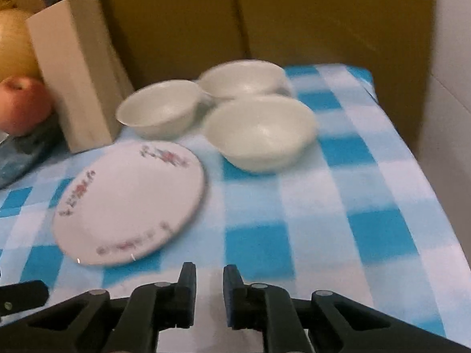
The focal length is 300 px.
1. How wide must the gripper open to fit around the cream bowl at column 262, row 133? Tell me briefly.
108 mm, roughly.
2. So which is further, the apple at column 21, row 100 or the wooden knife block at column 88, row 82? Tell me briefly.
I think the wooden knife block.
